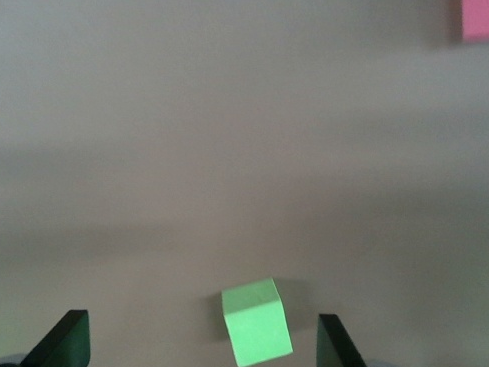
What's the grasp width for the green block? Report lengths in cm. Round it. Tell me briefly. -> That'd be about 6 cm.
